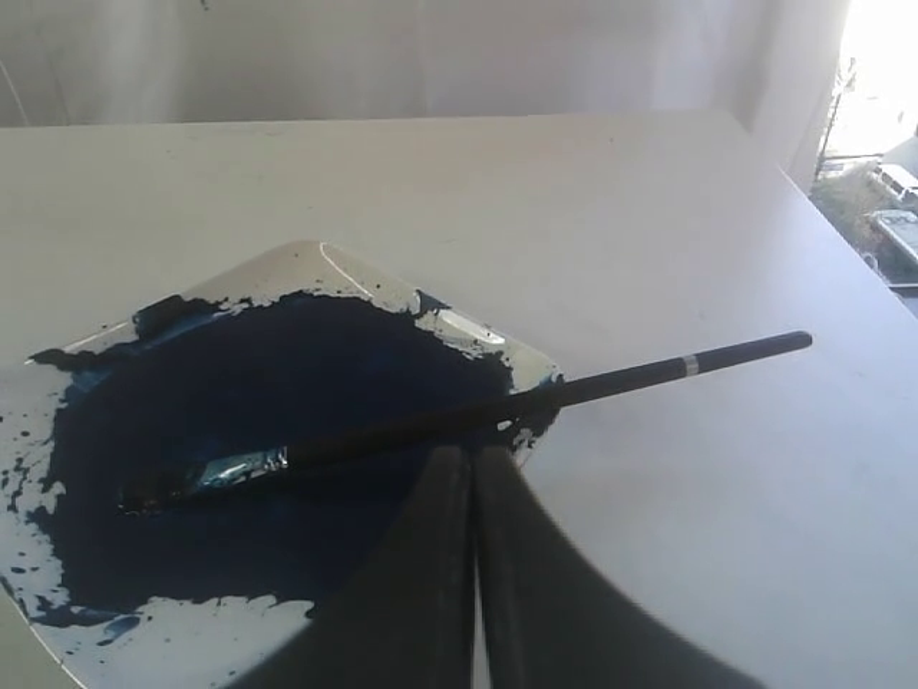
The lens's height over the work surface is 0.25 m.
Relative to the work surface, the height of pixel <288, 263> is 0.02 m.
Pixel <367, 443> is 0.02 m above the work surface.
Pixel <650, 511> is 0.00 m above the work surface.
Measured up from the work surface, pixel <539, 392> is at 0.02 m.
